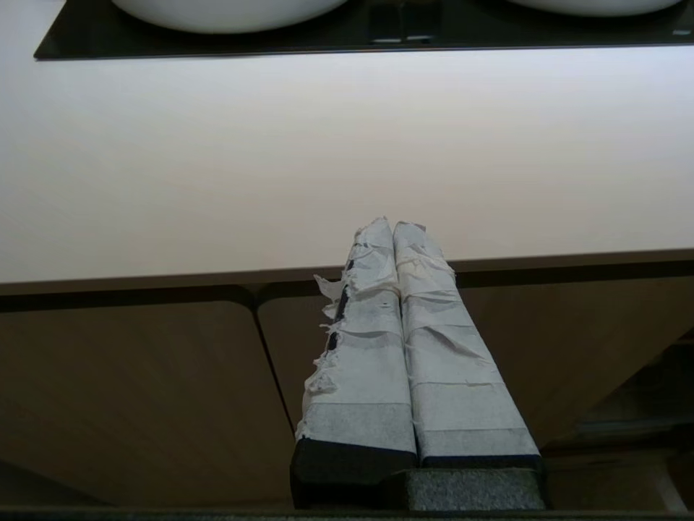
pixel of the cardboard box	no cardboard box visible
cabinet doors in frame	true
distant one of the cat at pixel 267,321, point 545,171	not in view
